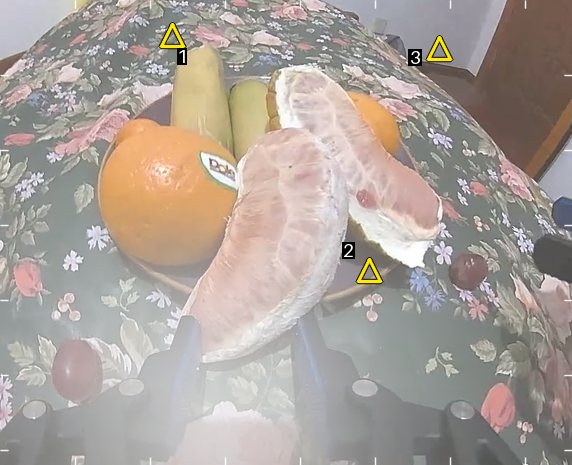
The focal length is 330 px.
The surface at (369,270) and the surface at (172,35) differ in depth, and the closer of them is the surface at (369,270).
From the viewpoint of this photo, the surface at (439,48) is 168 cm away.
